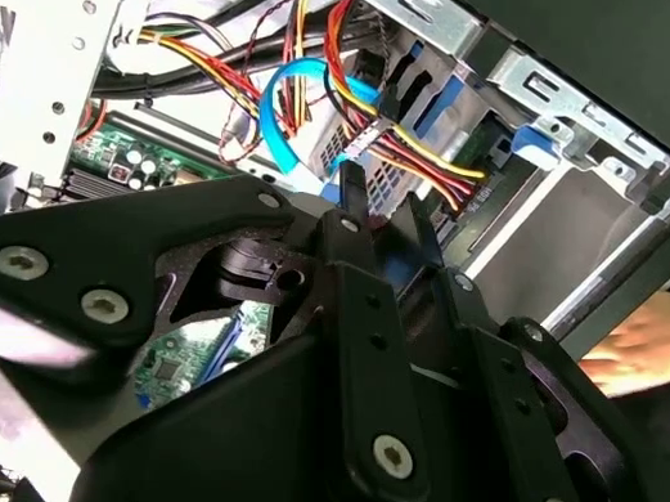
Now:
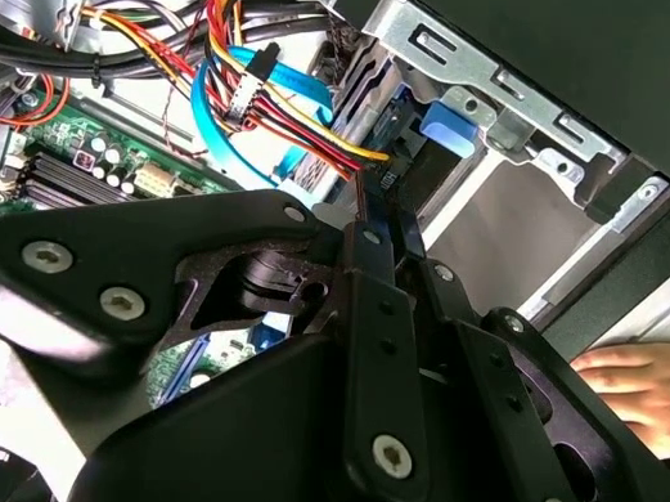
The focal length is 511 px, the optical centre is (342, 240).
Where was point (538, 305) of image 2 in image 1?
[591, 284]
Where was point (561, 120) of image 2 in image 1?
[631, 138]
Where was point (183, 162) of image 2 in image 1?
[215, 167]
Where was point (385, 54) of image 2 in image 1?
[446, 71]
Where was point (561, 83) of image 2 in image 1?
[638, 111]
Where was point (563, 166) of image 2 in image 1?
[620, 170]
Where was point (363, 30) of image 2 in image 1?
[486, 78]
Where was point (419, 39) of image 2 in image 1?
[531, 83]
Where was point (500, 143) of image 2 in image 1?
[567, 153]
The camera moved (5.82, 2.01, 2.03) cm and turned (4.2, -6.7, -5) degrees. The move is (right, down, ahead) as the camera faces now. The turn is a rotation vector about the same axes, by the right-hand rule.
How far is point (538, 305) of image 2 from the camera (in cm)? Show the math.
Match in image 1: (591, 284)
Lens distortion: small
With the camera's turn undone = (591, 284) rotated by (-4.2, 6.7, 5) degrees = (666, 352)
Disparity in x = 666 - 538 = 128 px
Pixels from centre = 666 - 342 = 324 px
Depth = (focal length * move right - pixels from centre * move ahead) / disparity = (511 * 5.82 - 324 * 2.03) / 128 = (2974.02 - 657.72) / 128 = 2316.3 / 128 = 18.1 cm
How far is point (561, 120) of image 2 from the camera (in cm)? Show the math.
Match in image 1: (631, 138)
Lens distortion: small
With the camera's turn undone = (631, 138) rotated by (-4.2, 6.7, 5) degrees = (719, 200)
Disparity in x = 719 - 561 = 158 px
Pixels from centre = 719 - 342 = 377 px
Depth = (focal length * move right - pixels from centre * move ahead) / disparity = (511 * 5.82 - 377 * 2.03) / 158 = (2974.02 - 765.31) / 158 = 2208.71 / 158 = 14.0 cm
